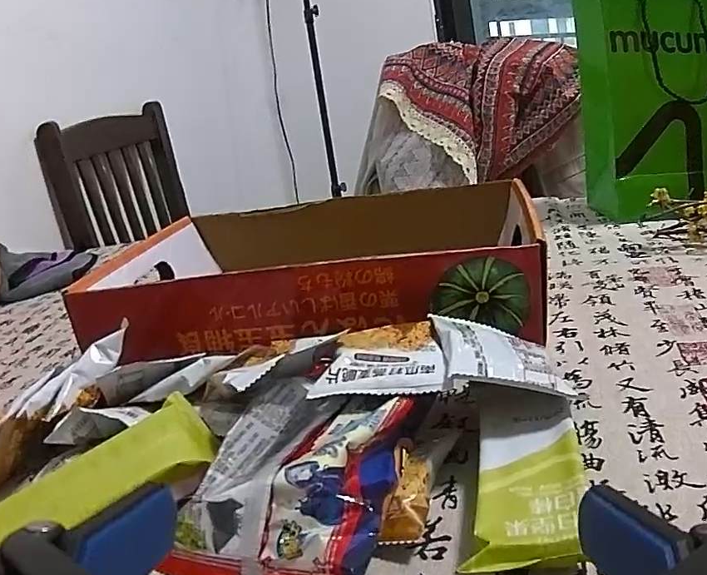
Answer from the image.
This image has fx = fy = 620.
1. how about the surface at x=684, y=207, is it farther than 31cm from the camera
yep
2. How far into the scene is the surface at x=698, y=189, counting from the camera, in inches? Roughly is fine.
24in
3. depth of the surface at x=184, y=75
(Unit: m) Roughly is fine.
1.55m
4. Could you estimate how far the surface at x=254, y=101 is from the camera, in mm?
1969mm
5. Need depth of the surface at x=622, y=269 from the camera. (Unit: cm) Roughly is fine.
49cm
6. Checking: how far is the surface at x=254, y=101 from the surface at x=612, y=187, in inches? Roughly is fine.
61in
